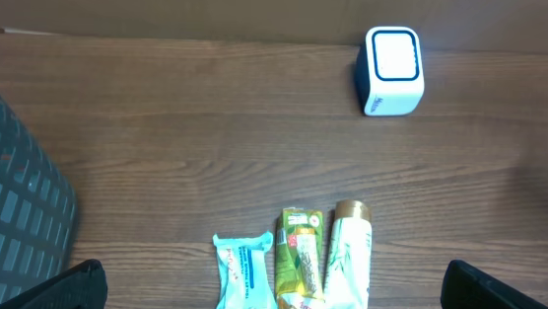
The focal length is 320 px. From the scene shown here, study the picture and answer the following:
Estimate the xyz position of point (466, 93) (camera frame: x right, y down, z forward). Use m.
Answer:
(0.346, -0.109, 0.581)

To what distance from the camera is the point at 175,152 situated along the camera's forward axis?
1.575 ft

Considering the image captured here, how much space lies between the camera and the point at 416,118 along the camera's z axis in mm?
546

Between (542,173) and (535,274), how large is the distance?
0.562 ft

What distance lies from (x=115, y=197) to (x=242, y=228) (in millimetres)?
183

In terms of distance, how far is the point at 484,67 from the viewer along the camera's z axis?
0.614m

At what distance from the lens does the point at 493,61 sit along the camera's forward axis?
62.3cm

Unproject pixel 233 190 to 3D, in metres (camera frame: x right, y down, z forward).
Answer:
(-0.059, 0.051, 0.460)

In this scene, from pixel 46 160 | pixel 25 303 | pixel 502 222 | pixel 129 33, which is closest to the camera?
pixel 25 303

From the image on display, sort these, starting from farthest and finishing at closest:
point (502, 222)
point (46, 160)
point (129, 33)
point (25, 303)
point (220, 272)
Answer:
point (129, 33) > point (502, 222) > point (220, 272) > point (46, 160) > point (25, 303)

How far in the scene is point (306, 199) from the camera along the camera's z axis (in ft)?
1.517

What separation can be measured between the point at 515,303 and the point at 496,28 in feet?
2.247

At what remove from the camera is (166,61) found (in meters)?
0.560

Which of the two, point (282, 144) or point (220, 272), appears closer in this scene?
point (220, 272)

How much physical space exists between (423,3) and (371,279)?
0.455 metres

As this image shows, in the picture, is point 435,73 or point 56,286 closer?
point 56,286

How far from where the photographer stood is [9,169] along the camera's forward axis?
26.2 centimetres

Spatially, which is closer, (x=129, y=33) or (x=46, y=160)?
(x=46, y=160)

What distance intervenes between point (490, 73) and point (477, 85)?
46 millimetres

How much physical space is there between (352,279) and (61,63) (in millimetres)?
571

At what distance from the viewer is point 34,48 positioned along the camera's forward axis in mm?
550

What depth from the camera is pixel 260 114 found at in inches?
20.67

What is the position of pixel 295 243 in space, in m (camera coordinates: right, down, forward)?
(0.026, 0.108, 0.388)
